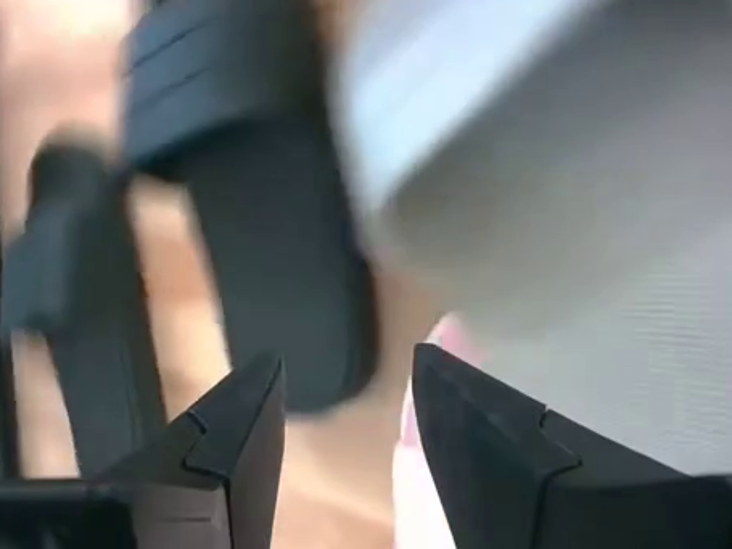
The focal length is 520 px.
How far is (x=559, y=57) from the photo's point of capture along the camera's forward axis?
0.116 m

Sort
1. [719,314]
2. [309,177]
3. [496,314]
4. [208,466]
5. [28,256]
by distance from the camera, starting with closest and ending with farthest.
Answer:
[208,466]
[719,314]
[496,314]
[309,177]
[28,256]

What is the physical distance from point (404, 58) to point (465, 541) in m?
0.116

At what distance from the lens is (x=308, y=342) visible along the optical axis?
0.735ft

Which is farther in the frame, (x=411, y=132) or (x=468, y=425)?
(x=411, y=132)

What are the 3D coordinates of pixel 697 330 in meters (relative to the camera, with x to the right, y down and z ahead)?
(0.072, 0.012, 0.122)

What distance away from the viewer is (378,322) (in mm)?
237

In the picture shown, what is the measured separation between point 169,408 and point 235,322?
0.386 feet

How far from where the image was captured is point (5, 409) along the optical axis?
431 mm

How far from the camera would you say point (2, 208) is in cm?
41.5

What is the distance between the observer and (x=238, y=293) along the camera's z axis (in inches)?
9.65

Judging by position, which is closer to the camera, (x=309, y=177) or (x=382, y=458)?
(x=309, y=177)

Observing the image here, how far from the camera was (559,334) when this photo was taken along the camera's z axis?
138 mm

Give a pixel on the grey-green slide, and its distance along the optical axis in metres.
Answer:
[604,182], 0.127 metres

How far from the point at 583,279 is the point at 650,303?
1.5cm

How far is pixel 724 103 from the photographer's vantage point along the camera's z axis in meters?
0.118

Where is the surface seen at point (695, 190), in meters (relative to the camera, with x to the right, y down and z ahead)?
(0.071, -0.018, 0.121)
